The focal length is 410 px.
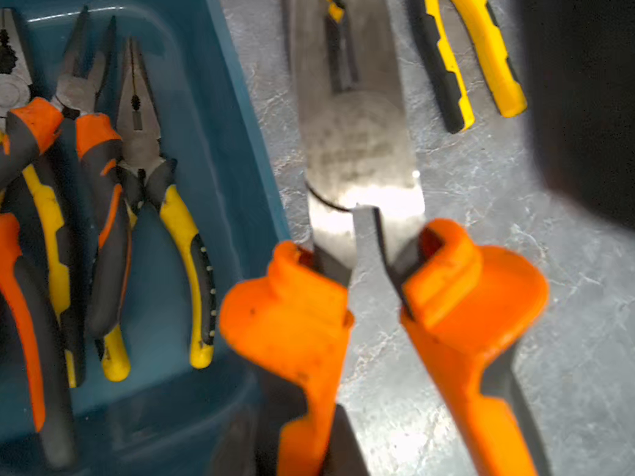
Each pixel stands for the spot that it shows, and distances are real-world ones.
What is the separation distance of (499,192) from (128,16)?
24.3 cm

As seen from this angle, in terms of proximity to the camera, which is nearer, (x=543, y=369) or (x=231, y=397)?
(x=231, y=397)

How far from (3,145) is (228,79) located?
0.328ft

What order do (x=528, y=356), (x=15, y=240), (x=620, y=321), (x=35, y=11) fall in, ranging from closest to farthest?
1. (x=15, y=240)
2. (x=35, y=11)
3. (x=528, y=356)
4. (x=620, y=321)

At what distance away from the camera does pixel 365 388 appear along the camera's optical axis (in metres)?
0.23

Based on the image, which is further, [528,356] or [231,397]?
[528,356]

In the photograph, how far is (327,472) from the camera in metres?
0.08

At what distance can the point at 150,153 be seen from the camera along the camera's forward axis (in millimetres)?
199

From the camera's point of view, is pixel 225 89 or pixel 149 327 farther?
pixel 149 327

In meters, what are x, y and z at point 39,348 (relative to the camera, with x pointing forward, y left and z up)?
(0.161, 0.114, -0.042)

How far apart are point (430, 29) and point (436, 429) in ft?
0.71

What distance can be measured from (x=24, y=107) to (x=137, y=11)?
84 millimetres

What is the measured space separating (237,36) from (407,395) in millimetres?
215

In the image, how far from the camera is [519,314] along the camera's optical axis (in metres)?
0.07

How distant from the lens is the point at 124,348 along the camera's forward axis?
0.19 meters

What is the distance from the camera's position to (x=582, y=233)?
0.28 meters

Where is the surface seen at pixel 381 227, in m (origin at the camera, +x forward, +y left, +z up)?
(0.069, -0.010, 0.002)

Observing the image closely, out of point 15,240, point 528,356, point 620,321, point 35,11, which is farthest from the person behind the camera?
point 620,321

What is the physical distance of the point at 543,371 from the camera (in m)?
0.27

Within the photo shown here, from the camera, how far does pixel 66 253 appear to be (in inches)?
7.14

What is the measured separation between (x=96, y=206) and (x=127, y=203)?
0.76 inches

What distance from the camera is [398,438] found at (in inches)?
9.35

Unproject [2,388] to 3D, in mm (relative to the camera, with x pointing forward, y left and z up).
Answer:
(183, 147, -65)
